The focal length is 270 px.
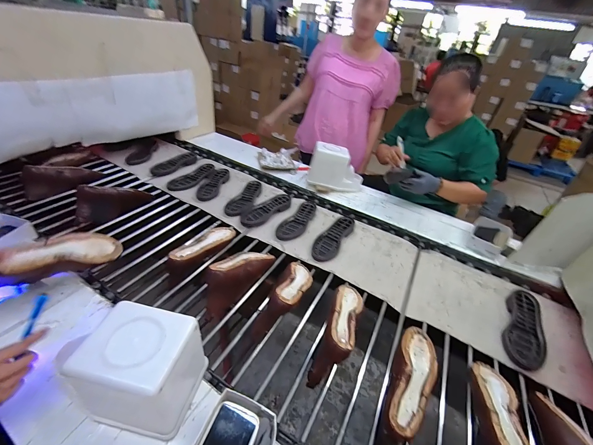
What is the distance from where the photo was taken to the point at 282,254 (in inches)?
35.86

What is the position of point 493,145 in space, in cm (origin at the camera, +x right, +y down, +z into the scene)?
(83.4, -32.5, 113.6)

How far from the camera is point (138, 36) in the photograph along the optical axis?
1.17m

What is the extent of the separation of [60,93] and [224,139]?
78.1 cm

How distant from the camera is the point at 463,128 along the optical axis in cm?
115.4

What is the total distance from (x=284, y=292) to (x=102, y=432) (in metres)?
0.41

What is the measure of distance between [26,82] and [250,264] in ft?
3.26

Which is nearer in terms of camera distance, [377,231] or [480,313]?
[480,313]

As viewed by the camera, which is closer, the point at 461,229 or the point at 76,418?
the point at 76,418

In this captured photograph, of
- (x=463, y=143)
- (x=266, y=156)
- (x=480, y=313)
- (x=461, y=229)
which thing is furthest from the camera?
(x=266, y=156)

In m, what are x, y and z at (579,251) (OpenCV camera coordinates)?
(0.924, 0.096, 0.876)

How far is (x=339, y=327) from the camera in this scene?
0.61 m

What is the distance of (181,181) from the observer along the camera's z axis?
1.23 metres

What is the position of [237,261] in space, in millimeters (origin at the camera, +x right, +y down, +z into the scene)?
(-164, 108, 745)

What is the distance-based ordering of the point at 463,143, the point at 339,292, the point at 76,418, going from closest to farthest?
the point at 76,418
the point at 339,292
the point at 463,143

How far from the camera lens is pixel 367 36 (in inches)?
47.61

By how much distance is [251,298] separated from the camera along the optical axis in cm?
76.3

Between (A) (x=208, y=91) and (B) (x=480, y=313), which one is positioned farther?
(A) (x=208, y=91)

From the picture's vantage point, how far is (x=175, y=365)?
1.345 ft

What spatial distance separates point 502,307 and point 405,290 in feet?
0.95

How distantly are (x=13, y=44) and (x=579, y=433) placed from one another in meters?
1.75

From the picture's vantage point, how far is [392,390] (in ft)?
1.87

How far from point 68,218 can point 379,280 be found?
3.601 feet
